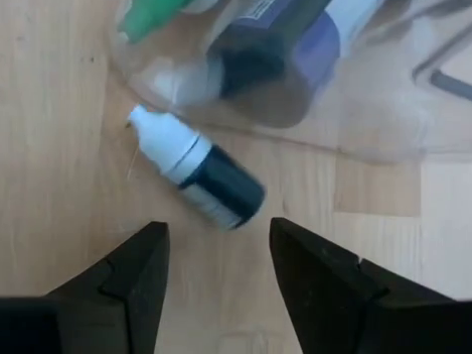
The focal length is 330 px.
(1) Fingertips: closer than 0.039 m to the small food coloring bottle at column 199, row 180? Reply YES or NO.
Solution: YES
